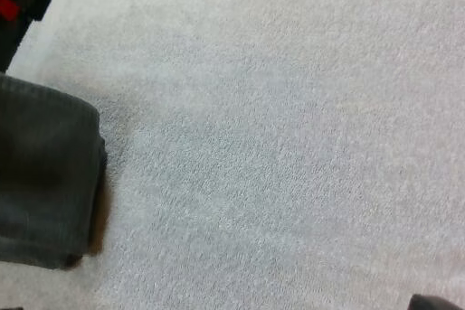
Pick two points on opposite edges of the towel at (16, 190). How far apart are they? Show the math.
Actual size ≈ 19.1 cm
Opposite edges: (2, 259), (39, 86)
Size in pixels = √((39 − 2)² + (259 − 86)²) = 177 px
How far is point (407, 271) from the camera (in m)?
0.425
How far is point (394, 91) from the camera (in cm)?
48.8
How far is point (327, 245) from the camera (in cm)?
46.3
